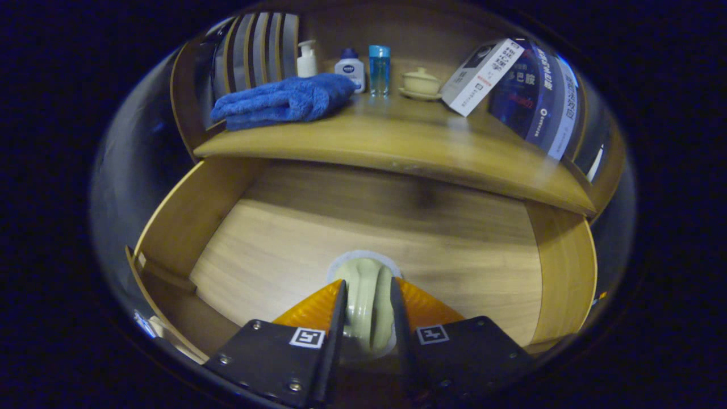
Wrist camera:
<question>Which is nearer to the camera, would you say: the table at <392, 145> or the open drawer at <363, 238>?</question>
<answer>The table.</answer>
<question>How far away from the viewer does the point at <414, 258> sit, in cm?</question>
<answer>Approximately 20.0 centimeters.</answer>
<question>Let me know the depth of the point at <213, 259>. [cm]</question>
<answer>Close to 18.9 centimeters.</answer>
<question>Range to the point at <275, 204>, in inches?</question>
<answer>Maybe 10.1 inches.</answer>
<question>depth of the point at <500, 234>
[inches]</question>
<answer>Looks like 8.5 inches.</answer>
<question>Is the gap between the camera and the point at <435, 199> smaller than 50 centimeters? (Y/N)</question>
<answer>Y.</answer>
